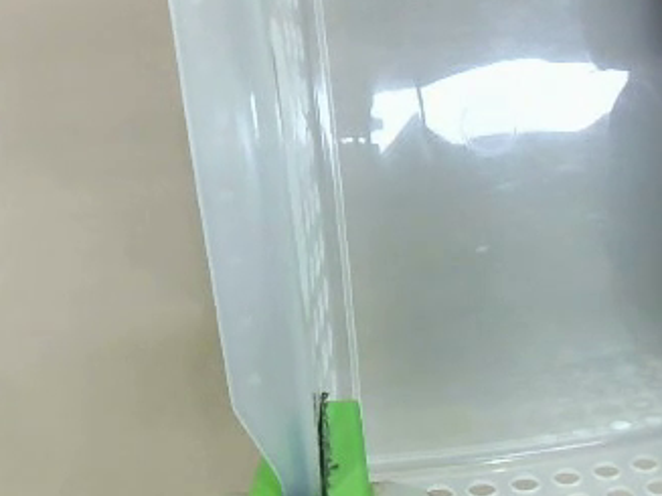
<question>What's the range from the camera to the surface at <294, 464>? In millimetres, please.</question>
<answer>121</answer>
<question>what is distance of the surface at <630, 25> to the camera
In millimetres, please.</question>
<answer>180</answer>
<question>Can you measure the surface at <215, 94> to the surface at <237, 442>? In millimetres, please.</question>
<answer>143</answer>
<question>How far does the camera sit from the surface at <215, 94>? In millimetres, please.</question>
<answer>106</answer>
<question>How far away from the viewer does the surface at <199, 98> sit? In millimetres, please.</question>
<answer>105</answer>
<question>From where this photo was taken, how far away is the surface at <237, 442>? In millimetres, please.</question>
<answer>222</answer>
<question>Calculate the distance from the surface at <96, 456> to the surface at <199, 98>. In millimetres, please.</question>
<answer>163</answer>
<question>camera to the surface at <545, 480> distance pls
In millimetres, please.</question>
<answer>208</answer>
